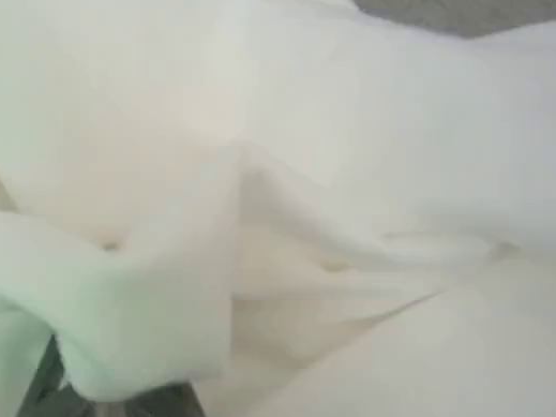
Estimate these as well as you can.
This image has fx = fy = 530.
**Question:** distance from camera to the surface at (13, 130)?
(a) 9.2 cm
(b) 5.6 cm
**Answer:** (a)

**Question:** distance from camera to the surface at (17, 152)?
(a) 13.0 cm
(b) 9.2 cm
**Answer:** (b)

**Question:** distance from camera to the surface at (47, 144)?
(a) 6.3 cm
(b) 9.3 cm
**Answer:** (b)

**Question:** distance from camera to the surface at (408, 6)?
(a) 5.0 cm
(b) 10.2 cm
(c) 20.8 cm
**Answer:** (c)

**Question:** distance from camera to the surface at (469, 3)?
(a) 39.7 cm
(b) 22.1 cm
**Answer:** (b)

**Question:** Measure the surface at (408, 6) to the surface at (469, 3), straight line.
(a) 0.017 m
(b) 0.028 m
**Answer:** (b)

